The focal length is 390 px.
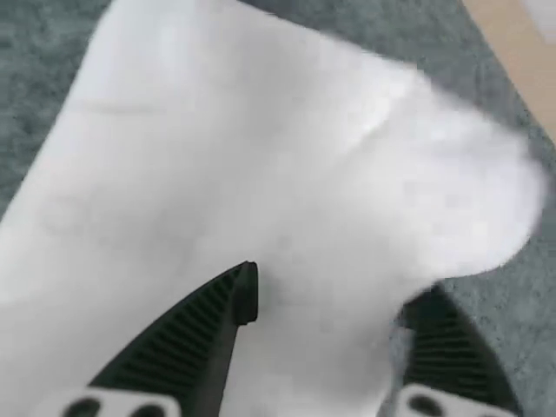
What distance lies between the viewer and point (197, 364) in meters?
0.09

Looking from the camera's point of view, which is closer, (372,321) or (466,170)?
(372,321)

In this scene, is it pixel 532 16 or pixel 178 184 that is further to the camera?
pixel 532 16

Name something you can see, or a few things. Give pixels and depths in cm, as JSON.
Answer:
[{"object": "tan strip", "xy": [512, 52], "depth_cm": 20.1}, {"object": "white shirt", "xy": [261, 174], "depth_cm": 15.0}]

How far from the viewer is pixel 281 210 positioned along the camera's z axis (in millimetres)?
150

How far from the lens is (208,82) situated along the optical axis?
0.484 feet

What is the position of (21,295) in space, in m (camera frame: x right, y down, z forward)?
(-0.085, 0.028, 0.126)

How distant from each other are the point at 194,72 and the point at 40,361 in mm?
111

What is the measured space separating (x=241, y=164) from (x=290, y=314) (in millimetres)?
60

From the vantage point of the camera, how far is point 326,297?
150mm

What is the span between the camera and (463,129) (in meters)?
0.18

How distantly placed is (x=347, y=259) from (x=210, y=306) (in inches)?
2.46

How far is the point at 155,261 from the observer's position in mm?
139

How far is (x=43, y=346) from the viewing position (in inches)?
4.93

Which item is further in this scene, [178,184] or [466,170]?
[466,170]

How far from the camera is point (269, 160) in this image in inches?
5.96

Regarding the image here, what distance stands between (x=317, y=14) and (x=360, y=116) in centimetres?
4.9

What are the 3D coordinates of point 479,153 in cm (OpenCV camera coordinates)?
(8.7, -2.5, 17.7)
